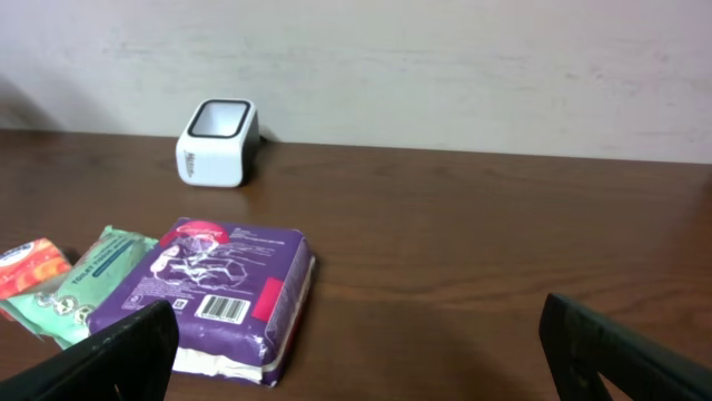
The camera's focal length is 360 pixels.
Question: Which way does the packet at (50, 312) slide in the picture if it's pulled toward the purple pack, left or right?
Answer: right

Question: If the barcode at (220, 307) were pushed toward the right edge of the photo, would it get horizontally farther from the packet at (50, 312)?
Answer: yes

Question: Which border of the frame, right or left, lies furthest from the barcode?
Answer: right

